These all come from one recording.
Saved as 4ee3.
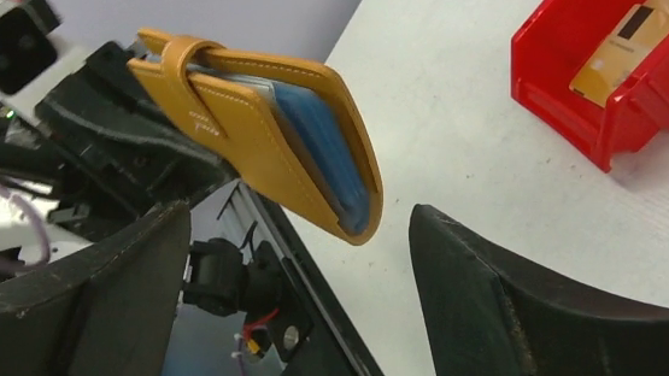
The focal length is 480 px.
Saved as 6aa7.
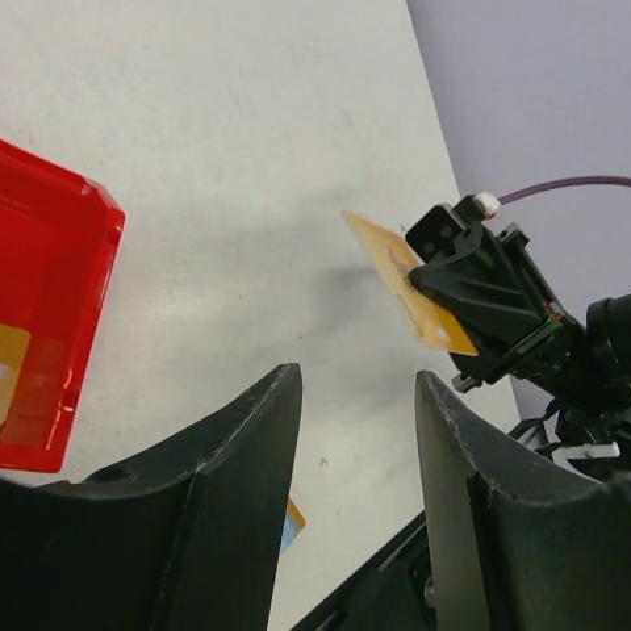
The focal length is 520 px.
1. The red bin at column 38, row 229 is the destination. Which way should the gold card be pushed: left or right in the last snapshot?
Left.
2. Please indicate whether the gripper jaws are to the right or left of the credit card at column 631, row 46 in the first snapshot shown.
Left.
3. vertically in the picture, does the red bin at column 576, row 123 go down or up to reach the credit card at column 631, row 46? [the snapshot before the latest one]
Up.
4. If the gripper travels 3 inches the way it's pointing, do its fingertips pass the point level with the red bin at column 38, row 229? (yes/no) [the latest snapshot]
No.
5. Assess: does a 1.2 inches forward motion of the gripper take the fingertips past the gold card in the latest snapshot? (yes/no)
No.
